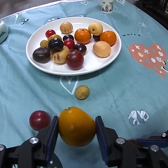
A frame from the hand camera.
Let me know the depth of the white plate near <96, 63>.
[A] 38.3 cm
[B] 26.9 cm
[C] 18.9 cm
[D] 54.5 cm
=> B
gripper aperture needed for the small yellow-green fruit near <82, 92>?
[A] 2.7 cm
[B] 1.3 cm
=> A
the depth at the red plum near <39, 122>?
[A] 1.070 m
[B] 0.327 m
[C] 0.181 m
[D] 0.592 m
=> C
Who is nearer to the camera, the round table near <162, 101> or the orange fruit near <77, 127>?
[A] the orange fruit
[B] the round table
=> A
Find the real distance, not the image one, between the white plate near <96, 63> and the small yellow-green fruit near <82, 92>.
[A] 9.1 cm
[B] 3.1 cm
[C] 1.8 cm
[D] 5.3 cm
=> A
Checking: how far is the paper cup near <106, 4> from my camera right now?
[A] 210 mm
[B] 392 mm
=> B
